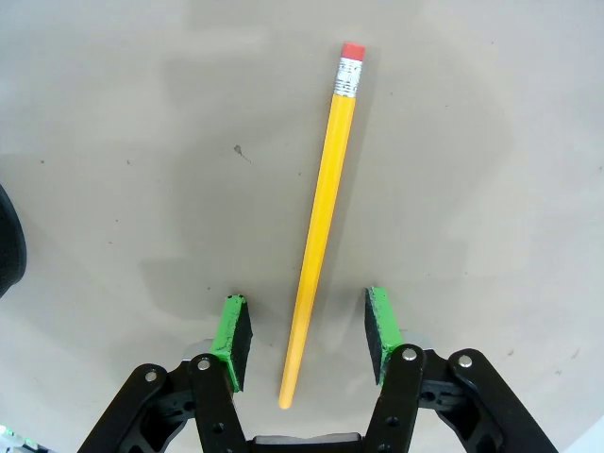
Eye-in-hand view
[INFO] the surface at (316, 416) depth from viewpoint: 199 millimeters
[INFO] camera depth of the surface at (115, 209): 125 millimeters
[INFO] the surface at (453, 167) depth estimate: 118 millimeters
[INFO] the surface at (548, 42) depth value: 91 millimeters
